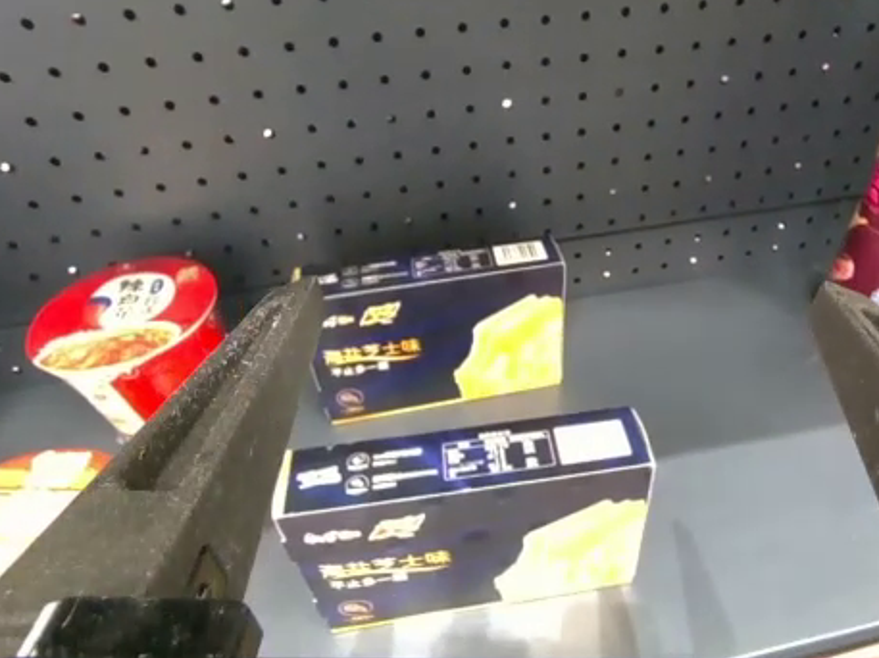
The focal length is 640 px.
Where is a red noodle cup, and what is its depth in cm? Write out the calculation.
Location: (125, 331)
Endpoints: (73, 387), (192, 261)
Apparent size = sqrt((192 - 73)^2 + (387 - 261)^2) = 173 px
True size: about 9.6 cm
Distance from the camera = focal length * true size / apparent size = 640 * 9.6 / 173 = 35.5 cm
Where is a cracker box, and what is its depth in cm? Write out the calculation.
Location: (485, 514)
Endpoints: (285, 545), (649, 493)
Apparent size = sqrt((649 - 285)^2 + (545 - 493)^2) = 368 px
True size: about 15.5 cm
Distance from the camera = focal length * true size / apparent size = 640 * 15.5 / 368 = 27.0 cm
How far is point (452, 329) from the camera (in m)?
0.391
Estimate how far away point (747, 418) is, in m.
0.419
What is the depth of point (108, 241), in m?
0.398
